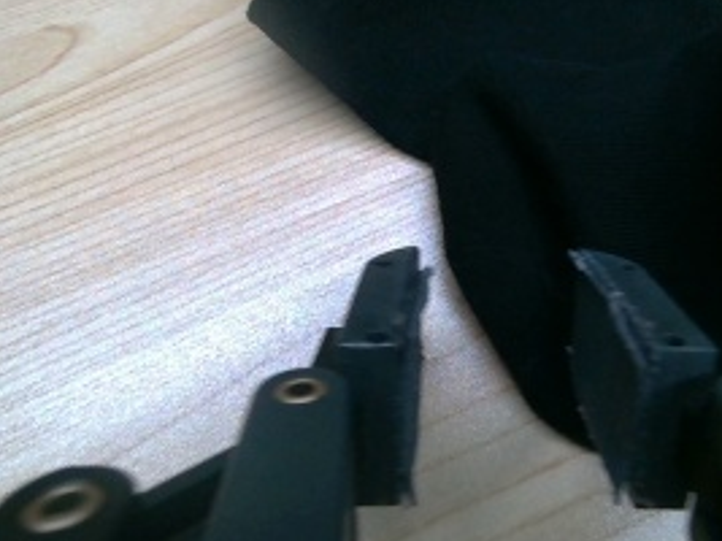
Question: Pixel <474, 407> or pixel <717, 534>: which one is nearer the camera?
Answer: pixel <717, 534>

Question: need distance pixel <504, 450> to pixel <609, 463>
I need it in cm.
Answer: approx. 3cm

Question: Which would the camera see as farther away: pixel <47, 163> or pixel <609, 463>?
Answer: pixel <47, 163>

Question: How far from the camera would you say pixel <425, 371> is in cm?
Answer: approx. 11cm

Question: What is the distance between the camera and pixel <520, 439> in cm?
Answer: approx. 10cm

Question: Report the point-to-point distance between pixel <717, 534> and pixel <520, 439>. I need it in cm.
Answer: approx. 4cm

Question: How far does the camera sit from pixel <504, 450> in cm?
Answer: approx. 10cm

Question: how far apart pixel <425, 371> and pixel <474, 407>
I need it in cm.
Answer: approx. 1cm

